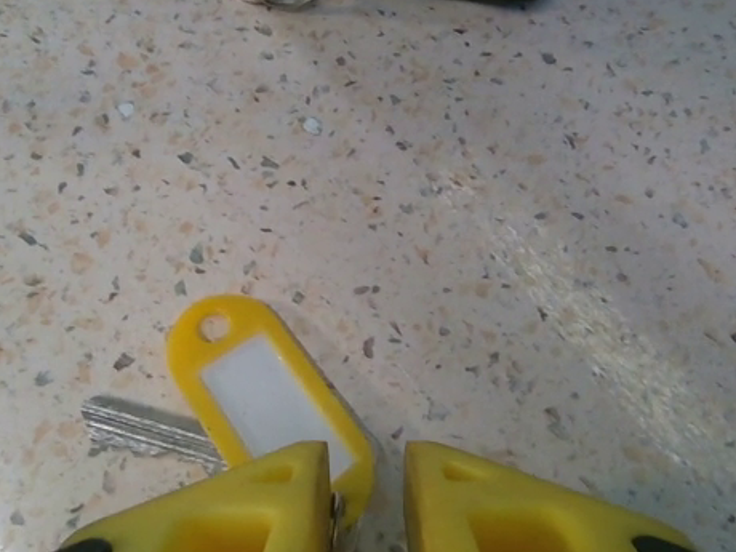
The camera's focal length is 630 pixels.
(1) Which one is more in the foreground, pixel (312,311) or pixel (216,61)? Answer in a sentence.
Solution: Depth-wise, of pixel (312,311) and pixel (216,61), the nearer is pixel (312,311).
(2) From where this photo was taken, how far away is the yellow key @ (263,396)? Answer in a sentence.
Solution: In camera coordinates, the yellow key @ (263,396) has a depth of 11.4 cm.
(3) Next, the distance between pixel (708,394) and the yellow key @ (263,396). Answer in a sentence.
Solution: The distance of pixel (708,394) from the yellow key @ (263,396) is about 8.6 cm.
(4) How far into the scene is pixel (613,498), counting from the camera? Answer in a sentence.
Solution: The distance from the camera to pixel (613,498) comes out to 11.6 cm.
